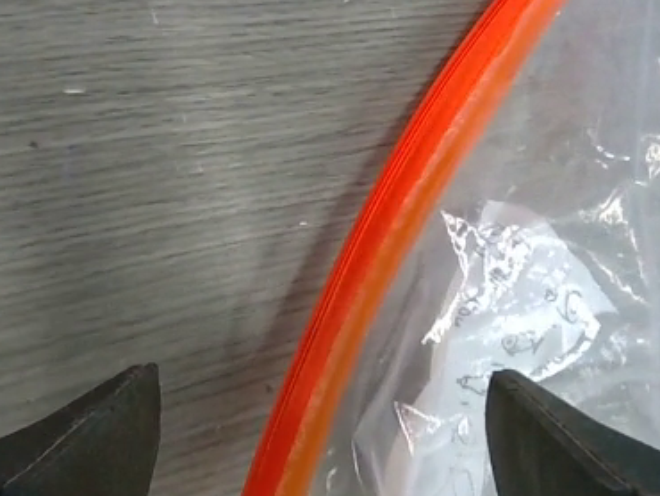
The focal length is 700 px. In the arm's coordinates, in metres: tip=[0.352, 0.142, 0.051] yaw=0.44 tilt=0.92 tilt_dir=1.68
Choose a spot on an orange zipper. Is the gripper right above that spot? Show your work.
Orange zipper: pixel (453, 115)
Spot straight below the gripper: (287, 373)
Offset right in the picture ≈ 0.047 m
Offset up in the picture ≈ 0.066 m
Picture right, in the arm's axes = (cos(yaw), sin(yaw)) = (cos(0.44), sin(0.44)) = (0.905, 0.426)
Picture up, in the arm's axes = (-sin(yaw), cos(yaw)) = (-0.426, 0.905)
Move = offset right × picture right + offset up × picture up = 0.047 × (0.905, 0.426) + 0.066 × (-0.426, 0.905) = (0.014, 0.080) m
Goal = tip + move = (0.352, 0.142) + (0.014, 0.080) = (0.366, 0.222) m
Length of the move = √(0.014² + 0.080²) = 0.081 m
Lined up (within 0.02 m)? 0.081 ≥ 0.02, so no
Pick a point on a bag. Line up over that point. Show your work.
Bag: pixel (635, 204)
Spot straight below the gripper: (287, 373)
Offset right in the picture ≈ 0.128 m
Offset up in the picture ≈ 0.048 m
Picture right, in the arm's axes = (cos(yaw), sin(yaw)) = (cos(0.44), sin(0.44)) = (0.905, 0.426)
Picture up, in the arm's axes = (-sin(yaw), cos(yaw)) = (-0.426, 0.905)
Move = offset right × picture right + offset up × picture up = 0.128 × (0.905, 0.426) + 0.048 × (-0.426, 0.905) = (0.095, 0.098) m
Goal = tip + move = (0.352, 0.142) + (0.095, 0.098) = (0.447, 0.240) m
Length of the move = √(0.095² + 0.098²) = 0.136 m
Lined up before moving (within 0.02 m)? 0.136 ≥ 0.02, so no
